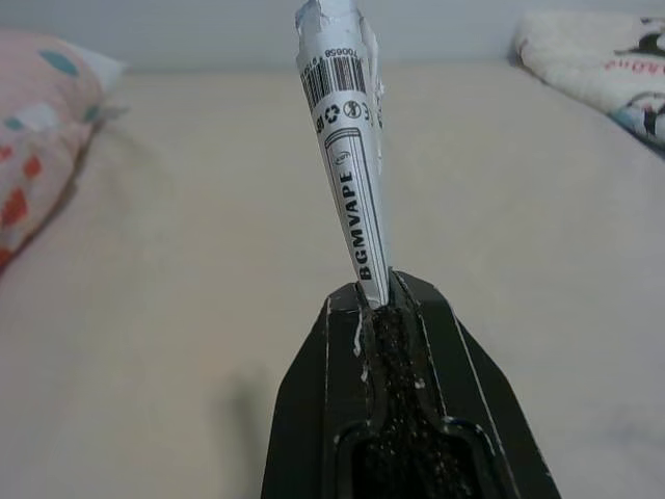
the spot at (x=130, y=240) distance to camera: 40.6 cm
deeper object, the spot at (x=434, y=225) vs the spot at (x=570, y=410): the spot at (x=434, y=225)
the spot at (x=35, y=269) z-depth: 37.1 cm
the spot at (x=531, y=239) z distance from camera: 41.4 cm
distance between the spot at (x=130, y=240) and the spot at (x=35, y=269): 8.0 cm
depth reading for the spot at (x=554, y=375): 29.4 cm
